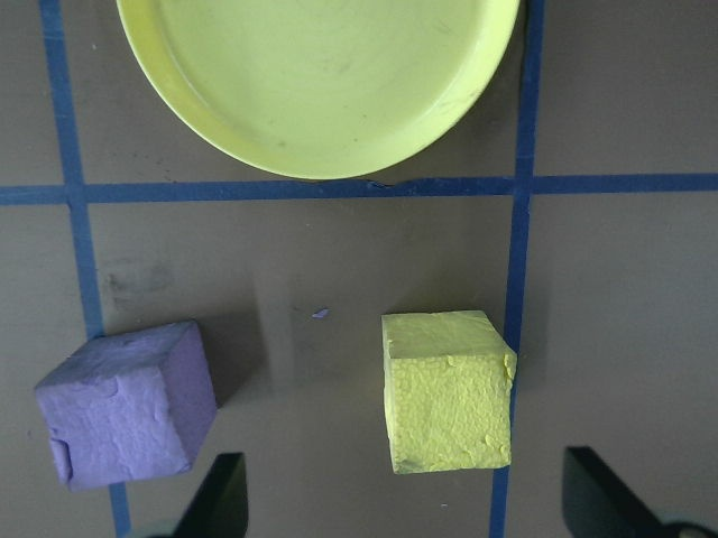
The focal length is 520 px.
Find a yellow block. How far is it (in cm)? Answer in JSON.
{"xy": [448, 391], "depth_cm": 24.2}
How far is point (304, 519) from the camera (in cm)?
32.9
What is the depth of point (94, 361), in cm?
25.6
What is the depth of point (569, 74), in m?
0.27
